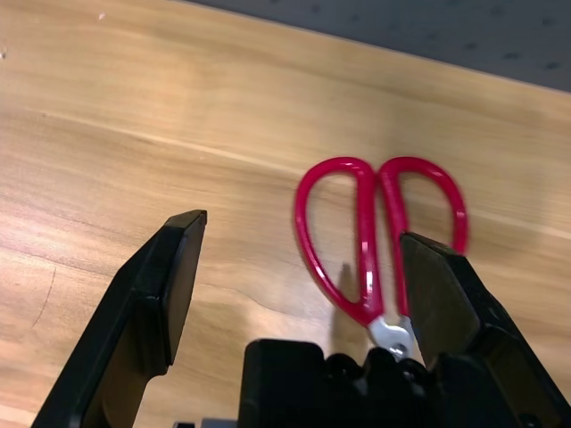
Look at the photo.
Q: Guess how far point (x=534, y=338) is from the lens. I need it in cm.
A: 14.8
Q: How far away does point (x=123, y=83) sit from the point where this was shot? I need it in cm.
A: 19.3
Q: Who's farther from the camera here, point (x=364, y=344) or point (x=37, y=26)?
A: point (x=37, y=26)
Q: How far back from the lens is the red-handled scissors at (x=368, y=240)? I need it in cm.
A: 15.7
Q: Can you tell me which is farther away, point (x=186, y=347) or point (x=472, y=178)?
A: point (x=472, y=178)
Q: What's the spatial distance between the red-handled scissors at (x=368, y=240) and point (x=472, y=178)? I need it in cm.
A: 6.4
